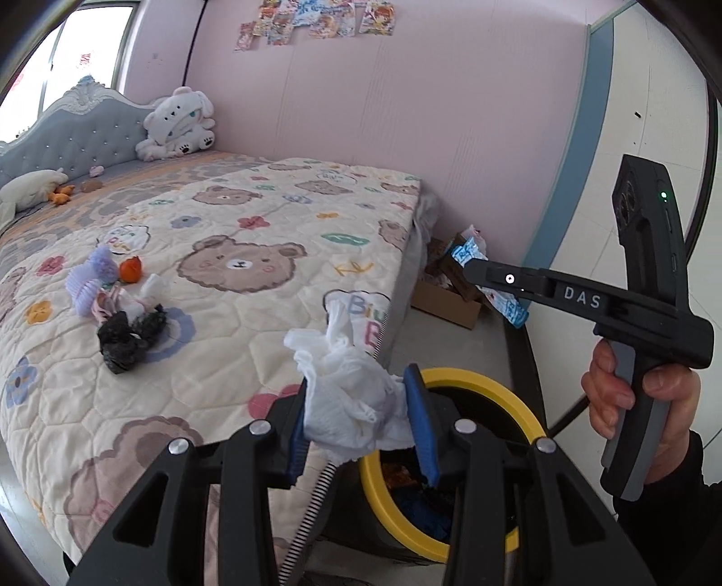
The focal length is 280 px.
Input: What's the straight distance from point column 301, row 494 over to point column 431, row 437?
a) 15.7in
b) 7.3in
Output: b) 7.3in
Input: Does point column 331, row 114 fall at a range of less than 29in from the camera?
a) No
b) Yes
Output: a) No
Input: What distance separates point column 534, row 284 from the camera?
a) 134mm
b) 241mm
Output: a) 134mm
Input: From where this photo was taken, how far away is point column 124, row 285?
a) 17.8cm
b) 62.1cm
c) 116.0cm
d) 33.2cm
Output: d) 33.2cm
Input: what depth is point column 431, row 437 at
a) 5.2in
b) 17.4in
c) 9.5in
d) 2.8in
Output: d) 2.8in
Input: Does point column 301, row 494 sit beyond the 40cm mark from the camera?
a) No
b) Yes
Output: a) No
